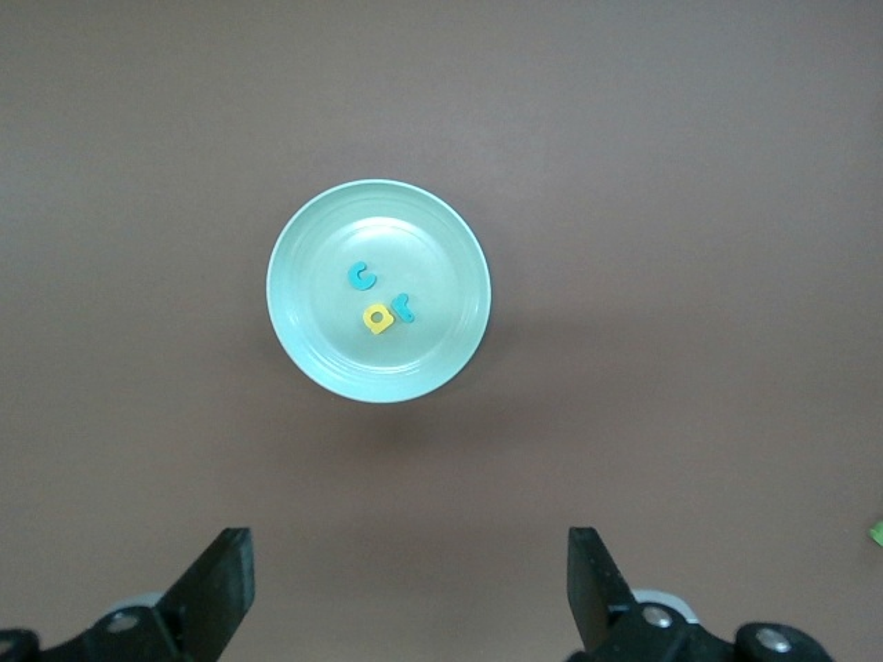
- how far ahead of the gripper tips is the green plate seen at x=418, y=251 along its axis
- 327 millimetres along the approach axis.
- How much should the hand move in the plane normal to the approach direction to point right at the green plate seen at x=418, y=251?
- The gripper should go 15 millimetres to the left and 111 millimetres up.
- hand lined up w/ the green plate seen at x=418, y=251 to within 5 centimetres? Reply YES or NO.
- NO
